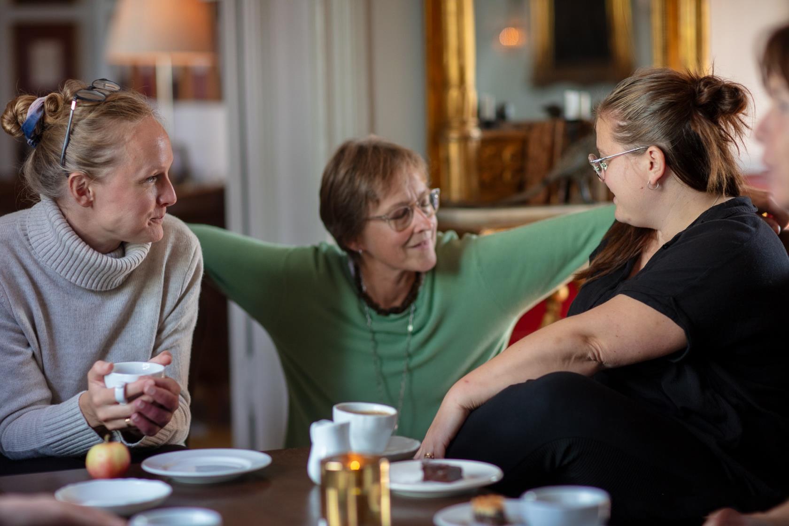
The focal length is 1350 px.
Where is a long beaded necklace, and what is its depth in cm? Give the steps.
Pixel: (375, 345)
Opposite edges: (357, 268), (395, 429)
Span in the image = √((395 − 357)² + (429 − 268)²) = 165 px
Physical span ≈ 32.3 cm
Distance = focal length × physical span / span in the image = 1350 × 32.3 / 165 = 264.3 cm
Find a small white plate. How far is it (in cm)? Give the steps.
Pixel: (205, 464)
Opposite edges: (142, 466), (270, 461)
Span in the image = √((270 − 142)² + (466 − 461)²) = 128 px
Physical span ≈ 18.2 cm
Distance = focal length × physical span / span in the image = 1350 × 18.2 / 128 = 192.0 cm
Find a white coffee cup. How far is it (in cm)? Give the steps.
Pixel: (367, 424)
Opposite edges: (334, 406), (390, 437)
Span in the image = √((390 − 334)² + (437 − 406)²) = 64 px
Physical span ≈ 8.6 cm
Distance = focal length × physical span / span in the image = 1350 × 8.6 / 64 = 181.4 cm
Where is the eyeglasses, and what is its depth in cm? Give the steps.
Pixel: (90, 98)
Opposite edges: (60, 165), (104, 79)
Span in the image = √((104 − 60)² + (165 − 79)²) = 97 px
Physical span ≈ 16.0 cm
Distance = focal length × physical span / span in the image = 1350 × 16.0 / 97 = 222.7 cm
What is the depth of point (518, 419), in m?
2.004
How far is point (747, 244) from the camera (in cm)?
205.4
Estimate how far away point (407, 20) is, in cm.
351.5
